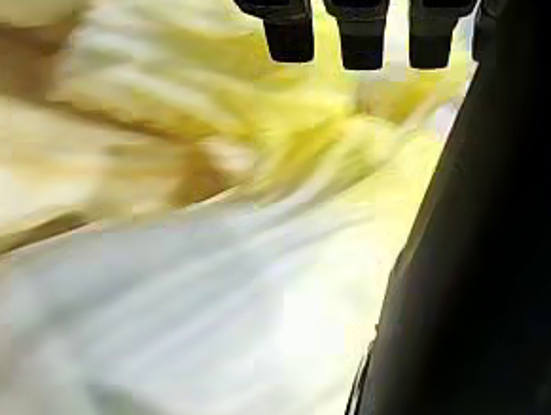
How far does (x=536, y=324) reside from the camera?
2.01 inches

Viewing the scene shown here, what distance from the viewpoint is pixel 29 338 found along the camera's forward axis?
0.446 ft

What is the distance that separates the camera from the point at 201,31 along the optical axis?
198 mm

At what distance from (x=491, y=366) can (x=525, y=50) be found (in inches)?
1.20

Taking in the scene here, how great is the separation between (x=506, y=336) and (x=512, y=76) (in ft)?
0.080

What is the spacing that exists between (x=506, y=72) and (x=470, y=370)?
2.9 centimetres

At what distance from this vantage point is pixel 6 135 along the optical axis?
180 millimetres

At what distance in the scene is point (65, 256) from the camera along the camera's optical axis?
148 millimetres

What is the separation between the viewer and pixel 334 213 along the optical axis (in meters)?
0.196

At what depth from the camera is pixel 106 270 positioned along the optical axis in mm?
149

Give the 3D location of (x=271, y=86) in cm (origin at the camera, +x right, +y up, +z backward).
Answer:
(-0.1, 4.4, -21.1)

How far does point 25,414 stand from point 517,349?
0.353 feet

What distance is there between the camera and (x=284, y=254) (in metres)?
0.178

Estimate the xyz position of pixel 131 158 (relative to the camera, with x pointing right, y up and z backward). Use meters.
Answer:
(-0.044, 0.016, -0.197)

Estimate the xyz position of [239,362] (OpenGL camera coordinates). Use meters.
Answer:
(-0.008, -0.039, -0.158)

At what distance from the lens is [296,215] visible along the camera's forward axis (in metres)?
0.189
